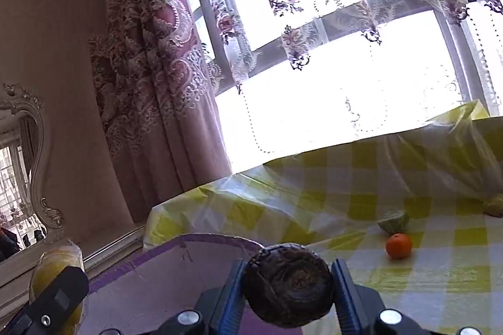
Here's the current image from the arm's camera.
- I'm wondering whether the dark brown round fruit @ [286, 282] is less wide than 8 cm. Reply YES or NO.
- YES.
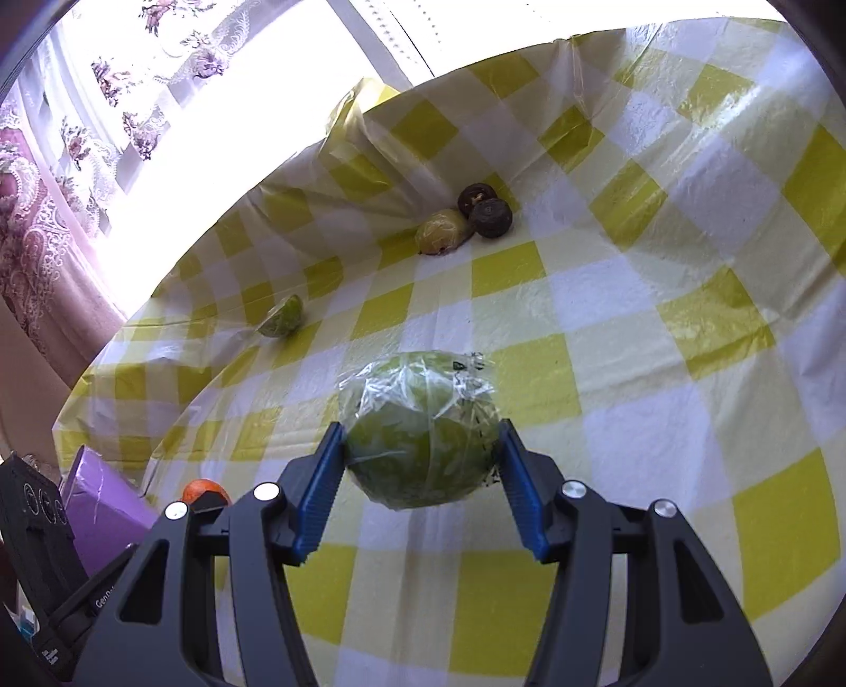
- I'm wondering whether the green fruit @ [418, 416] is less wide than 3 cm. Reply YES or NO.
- NO.
